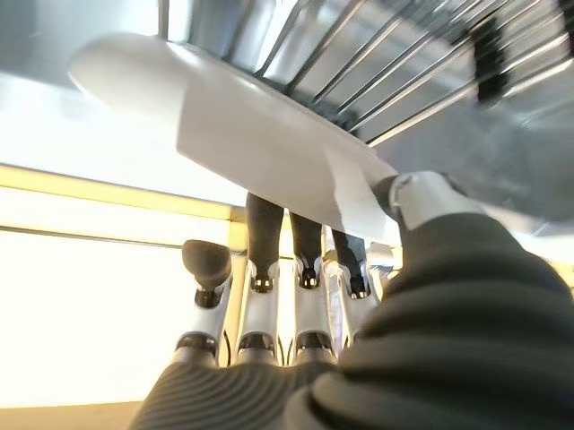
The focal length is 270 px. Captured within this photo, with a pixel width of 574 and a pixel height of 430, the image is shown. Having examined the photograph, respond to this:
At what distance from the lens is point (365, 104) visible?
0.780 feet

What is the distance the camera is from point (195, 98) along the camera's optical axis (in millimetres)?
91

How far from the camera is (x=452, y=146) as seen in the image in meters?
0.338

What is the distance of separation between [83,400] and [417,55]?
0.454 meters

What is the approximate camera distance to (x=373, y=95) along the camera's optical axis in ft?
0.746

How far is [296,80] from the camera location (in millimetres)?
218

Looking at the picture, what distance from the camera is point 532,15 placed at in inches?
5.45

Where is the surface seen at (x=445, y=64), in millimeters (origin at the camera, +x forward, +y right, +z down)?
(188, 114, -106)

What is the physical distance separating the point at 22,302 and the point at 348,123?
0.385m

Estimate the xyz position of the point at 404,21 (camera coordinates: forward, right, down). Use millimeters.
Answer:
(170, 78, -122)

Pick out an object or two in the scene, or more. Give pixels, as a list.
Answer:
- plate (241, 122)

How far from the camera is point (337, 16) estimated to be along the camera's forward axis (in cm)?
16.9

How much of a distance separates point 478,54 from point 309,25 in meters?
0.104

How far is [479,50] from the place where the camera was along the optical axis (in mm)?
163

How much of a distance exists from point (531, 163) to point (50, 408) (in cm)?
68.0
